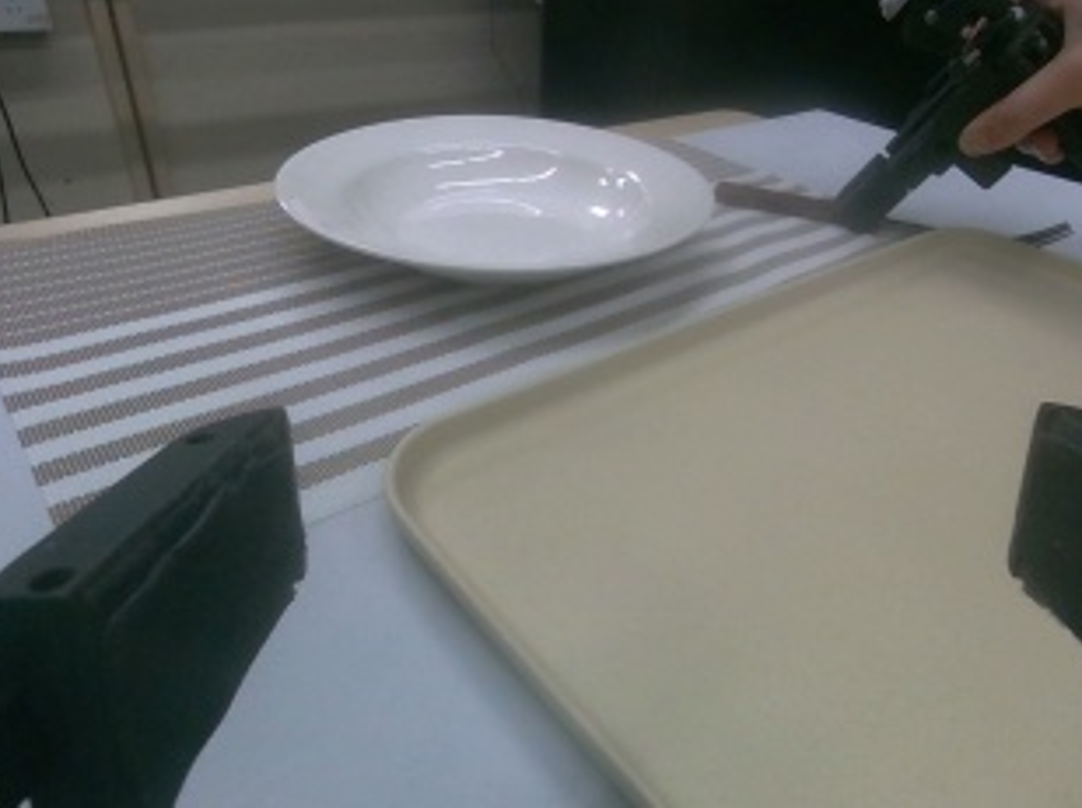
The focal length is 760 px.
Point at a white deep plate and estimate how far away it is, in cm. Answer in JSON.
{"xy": [467, 197], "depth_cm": 42.2}
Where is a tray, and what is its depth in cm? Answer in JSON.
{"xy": [709, 519], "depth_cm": 23.2}
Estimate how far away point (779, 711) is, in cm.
17.9
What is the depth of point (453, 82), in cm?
166.1
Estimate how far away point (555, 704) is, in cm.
16.8
